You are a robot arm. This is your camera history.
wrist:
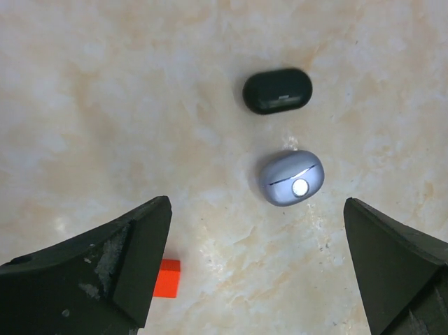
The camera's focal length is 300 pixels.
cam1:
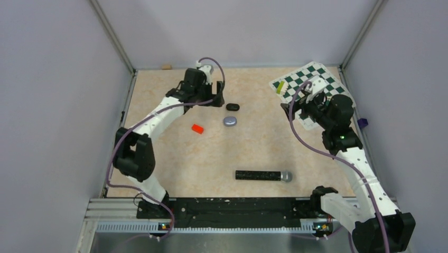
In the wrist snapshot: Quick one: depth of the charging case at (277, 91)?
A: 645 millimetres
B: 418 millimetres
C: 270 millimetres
C
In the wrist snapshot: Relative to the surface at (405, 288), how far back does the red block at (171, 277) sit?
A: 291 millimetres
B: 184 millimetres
B
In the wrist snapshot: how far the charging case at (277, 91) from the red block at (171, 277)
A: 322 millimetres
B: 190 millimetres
B
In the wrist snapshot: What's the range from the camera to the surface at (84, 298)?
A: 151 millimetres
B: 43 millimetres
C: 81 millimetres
C
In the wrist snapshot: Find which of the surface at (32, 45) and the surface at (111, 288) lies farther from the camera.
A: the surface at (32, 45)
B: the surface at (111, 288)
A
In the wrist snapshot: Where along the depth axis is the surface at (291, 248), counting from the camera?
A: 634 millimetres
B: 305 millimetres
B
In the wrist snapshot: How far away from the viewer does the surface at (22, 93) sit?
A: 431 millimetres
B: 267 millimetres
B
